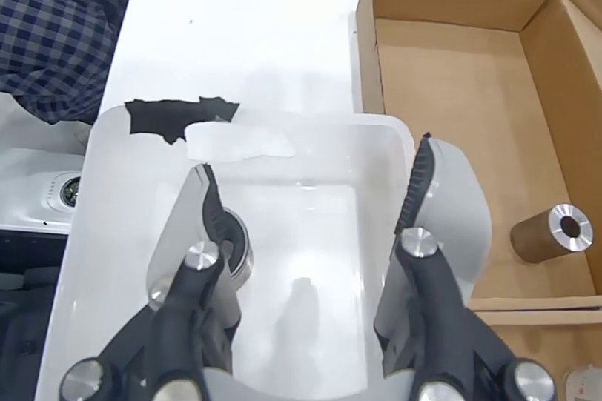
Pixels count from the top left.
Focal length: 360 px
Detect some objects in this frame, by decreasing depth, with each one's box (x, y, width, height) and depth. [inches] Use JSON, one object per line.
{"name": "white plastic bin", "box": [147, 113, 266, 286], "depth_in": 12.2}
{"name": "metal cylinder", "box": [510, 204, 84, 60], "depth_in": 11.1}
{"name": "black tape piece", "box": [125, 96, 114, 49], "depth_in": 8.9}

